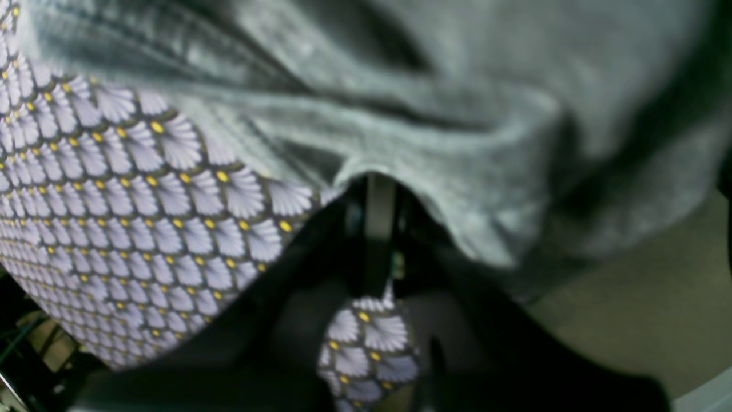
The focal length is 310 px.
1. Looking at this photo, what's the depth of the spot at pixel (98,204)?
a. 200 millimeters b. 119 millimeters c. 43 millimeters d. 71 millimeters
a
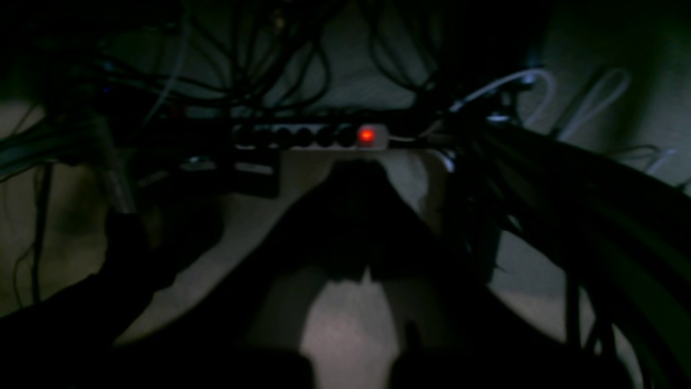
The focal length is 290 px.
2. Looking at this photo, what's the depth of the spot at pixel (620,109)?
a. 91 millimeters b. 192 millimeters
b
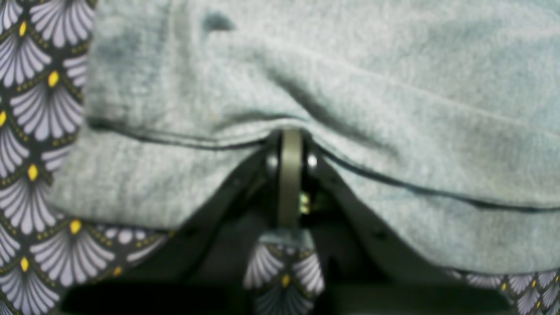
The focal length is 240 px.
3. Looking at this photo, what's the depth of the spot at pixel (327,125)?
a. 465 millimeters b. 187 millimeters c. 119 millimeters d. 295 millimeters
c
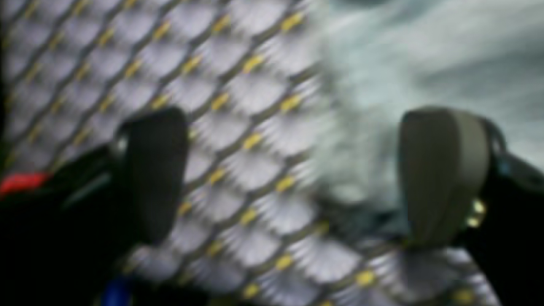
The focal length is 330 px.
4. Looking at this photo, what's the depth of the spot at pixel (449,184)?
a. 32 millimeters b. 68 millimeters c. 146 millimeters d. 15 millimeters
b
